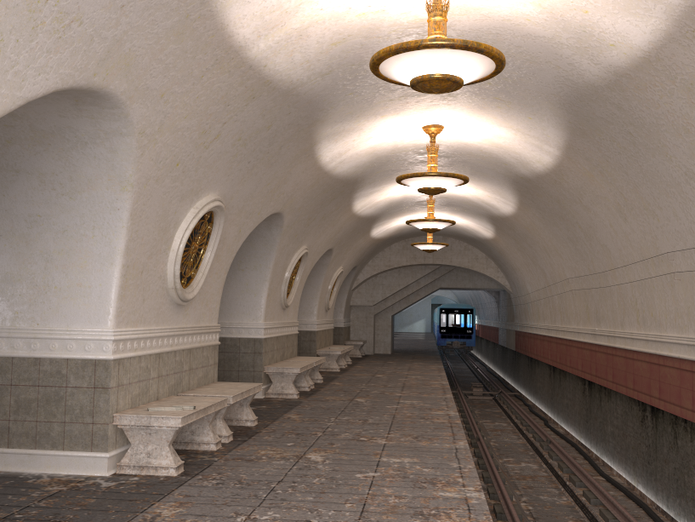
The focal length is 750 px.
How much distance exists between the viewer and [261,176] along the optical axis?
29.8 feet

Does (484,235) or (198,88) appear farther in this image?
(484,235)

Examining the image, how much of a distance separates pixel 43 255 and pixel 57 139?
1.17 meters

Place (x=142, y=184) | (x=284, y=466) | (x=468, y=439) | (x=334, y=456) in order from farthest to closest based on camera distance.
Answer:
(x=468, y=439)
(x=334, y=456)
(x=284, y=466)
(x=142, y=184)

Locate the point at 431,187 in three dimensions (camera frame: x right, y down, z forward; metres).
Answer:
(1.14, -0.99, 10.22)

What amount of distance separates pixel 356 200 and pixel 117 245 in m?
8.42

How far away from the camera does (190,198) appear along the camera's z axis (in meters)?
7.49

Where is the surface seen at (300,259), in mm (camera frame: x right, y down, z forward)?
(-889, -32, 14324)

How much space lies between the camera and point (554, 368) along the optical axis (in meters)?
18.0

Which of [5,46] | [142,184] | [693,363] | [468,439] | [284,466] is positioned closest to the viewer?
[5,46]

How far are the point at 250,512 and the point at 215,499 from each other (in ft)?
1.48

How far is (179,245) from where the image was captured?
7556 mm

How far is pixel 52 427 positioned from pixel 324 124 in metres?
4.59

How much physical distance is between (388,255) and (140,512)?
19903mm

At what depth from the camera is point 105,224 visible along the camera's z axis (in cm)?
635

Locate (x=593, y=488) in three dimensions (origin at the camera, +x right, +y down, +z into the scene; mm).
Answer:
(3365, 3110, 10351)

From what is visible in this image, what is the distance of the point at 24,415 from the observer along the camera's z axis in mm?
6454

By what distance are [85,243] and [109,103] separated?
159cm

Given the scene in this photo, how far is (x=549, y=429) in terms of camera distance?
1647cm

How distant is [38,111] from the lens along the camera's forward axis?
5.48m

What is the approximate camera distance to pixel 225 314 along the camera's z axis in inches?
491

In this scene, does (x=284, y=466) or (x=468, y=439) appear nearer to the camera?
(x=284, y=466)

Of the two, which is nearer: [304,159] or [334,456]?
[334,456]
